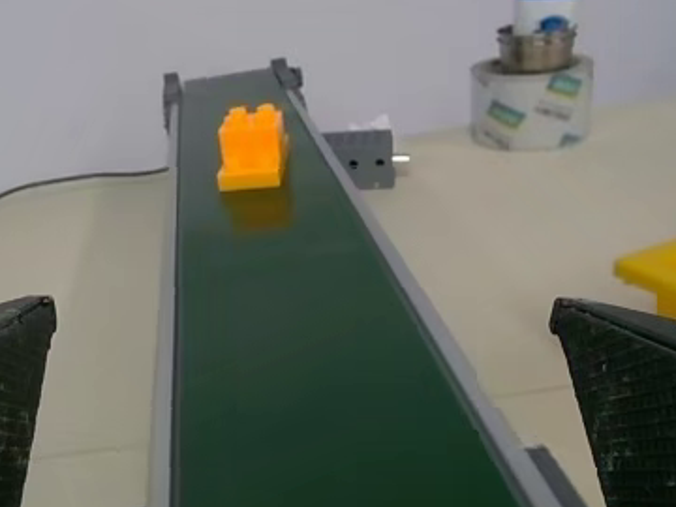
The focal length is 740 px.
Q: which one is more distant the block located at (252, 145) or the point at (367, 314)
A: block located at (252, 145)
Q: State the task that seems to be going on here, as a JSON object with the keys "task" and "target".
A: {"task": "pick up an object from a conveyor belt", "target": "orange toy brick"}
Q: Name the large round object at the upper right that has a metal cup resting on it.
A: a roll of tape
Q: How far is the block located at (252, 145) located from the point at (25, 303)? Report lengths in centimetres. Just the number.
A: 28.4
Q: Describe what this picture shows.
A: An orange toy brick sits near the far end of a dark green conveyor belt on a pale table, with two black gripper fingers at the sides of the view and a roll of tape in the background.
